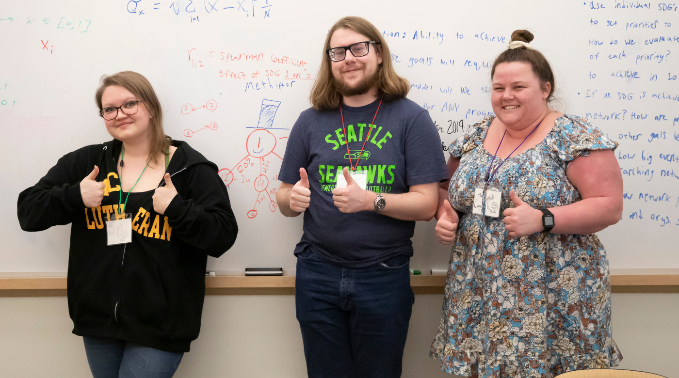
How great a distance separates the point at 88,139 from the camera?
75.4 inches

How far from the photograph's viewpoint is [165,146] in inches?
66.3

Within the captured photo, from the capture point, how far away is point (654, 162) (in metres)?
1.93

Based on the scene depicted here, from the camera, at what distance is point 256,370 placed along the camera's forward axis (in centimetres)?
199

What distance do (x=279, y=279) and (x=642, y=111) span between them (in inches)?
76.7

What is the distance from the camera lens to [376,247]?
153 centimetres

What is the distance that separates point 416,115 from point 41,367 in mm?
2196

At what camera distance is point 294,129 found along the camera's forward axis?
5.60 ft

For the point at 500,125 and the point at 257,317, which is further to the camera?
the point at 257,317

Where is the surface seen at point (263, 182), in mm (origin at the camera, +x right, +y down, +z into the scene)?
(-374, -30, 1934)

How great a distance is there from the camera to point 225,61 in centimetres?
188

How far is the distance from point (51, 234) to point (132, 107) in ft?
2.84

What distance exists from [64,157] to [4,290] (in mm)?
772

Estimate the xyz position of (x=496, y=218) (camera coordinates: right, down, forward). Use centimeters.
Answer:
(57, 11, 143)

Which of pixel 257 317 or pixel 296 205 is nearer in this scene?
pixel 296 205

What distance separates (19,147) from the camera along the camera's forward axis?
191 cm

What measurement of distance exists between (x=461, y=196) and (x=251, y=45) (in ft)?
3.95

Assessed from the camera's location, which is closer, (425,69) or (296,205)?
(296,205)

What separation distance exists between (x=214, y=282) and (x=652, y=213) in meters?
2.19

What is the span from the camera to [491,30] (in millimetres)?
1879

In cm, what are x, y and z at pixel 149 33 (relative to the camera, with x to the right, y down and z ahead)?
(-91, -74, 187)
